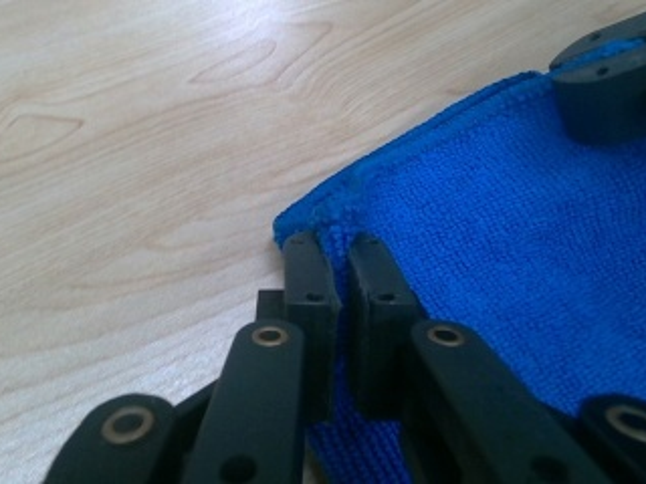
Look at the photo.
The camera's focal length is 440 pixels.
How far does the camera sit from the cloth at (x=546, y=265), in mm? Close to 116 mm.
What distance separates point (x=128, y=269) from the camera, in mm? It's roughly 113 mm from the lens.
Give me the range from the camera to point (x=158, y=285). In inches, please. 4.4 in.
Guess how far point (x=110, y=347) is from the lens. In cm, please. The depth is 10.4 cm.
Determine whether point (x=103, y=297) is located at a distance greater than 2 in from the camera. yep
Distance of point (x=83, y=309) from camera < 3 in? nope
